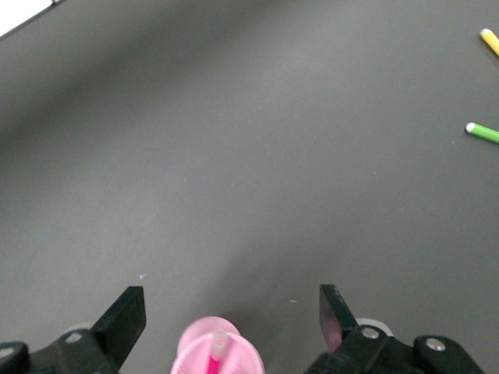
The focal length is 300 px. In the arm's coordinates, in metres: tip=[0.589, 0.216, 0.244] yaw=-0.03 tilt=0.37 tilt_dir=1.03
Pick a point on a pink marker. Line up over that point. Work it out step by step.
Pink marker: pixel (221, 338)
Where the gripper would land: (210, 280)
Gap right in the image: about 0.007 m
Gap up in the image: about -0.052 m
Image right, in the arm's axes = (cos(yaw), sin(yaw)) = (cos(-0.03), sin(-0.03)) = (1.000, -0.030)
Image up, in the arm's axes = (-sin(yaw), cos(yaw)) = (0.030, 1.000)
Move = gap right * image right + gap up * image up = 0.007 * (1.000, -0.030) + (-0.052) * (0.030, 1.000) = (0.005, -0.052) m
New position = tip + move = (0.589, 0.216) + (0.005, -0.052) = (0.594, 0.164) m
Distance to move = sqrt(0.005^2 + (-0.052)^2) = 0.052 m
Already lined up (within 0.02 m)? 0.052 >= 0.02, so no
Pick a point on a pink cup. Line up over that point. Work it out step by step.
Pink cup: pixel (242, 360)
Where the gripper would land: (210, 280)
Gap right in the image: about 0.029 m
Gap up in the image: about -0.077 m
Image right, in the arm's axes = (cos(yaw), sin(yaw)) = (cos(-0.03), sin(-0.03)) = (1.000, -0.030)
Image up, in the arm's axes = (-sin(yaw), cos(yaw)) = (0.030, 1.000)
Move = gap right * image right + gap up * image up = 0.029 * (1.000, -0.030) + (-0.077) * (0.030, 1.000) = (0.027, -0.078) m
New position = tip + move = (0.589, 0.216) + (0.027, -0.078) = (0.616, 0.138) m
Distance to move = sqrt(0.027^2 + (-0.078)^2) = 0.083 m
Already lined up (within 0.02 m)? 0.083 >= 0.02, so no
